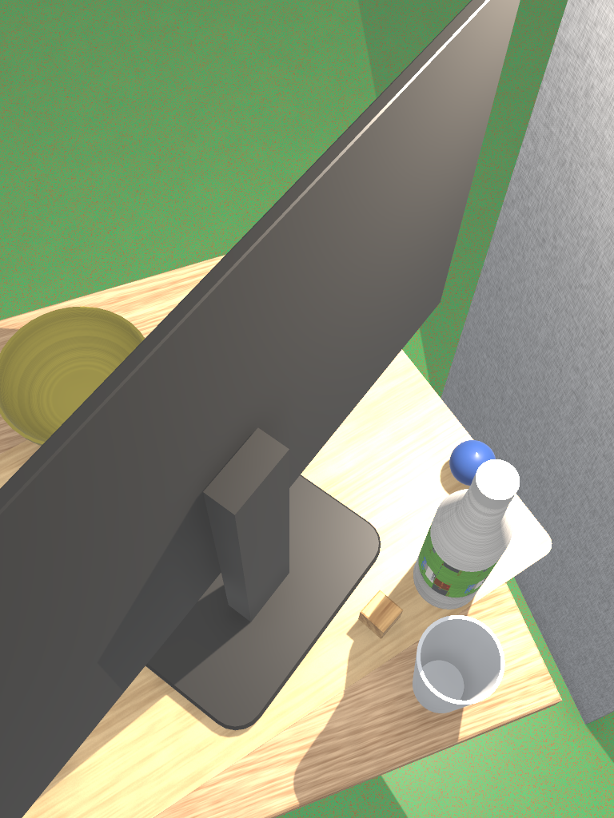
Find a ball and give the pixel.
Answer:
(468, 459)

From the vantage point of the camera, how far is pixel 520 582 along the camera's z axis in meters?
1.49

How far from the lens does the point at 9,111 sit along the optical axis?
194.2 centimetres

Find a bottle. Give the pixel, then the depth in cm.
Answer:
(467, 538), 68.5 cm

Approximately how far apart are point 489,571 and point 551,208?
458 mm

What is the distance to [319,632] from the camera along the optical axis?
2.640ft

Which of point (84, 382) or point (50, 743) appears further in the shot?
point (84, 382)

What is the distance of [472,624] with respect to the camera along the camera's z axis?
715 mm

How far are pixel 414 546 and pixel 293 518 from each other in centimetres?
11.4

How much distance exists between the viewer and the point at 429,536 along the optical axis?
74.0 centimetres

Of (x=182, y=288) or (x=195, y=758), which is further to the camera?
(x=182, y=288)

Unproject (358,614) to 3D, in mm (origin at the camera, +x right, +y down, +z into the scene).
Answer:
(46, 182, 822)

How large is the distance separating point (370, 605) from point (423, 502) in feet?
0.40

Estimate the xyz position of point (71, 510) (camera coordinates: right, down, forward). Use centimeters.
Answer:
(-10.8, 4.7, 42.8)

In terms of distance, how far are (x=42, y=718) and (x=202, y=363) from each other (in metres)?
0.26

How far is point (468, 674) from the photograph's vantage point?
0.78 metres

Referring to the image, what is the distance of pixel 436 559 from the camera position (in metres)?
0.74

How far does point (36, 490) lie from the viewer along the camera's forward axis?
388mm
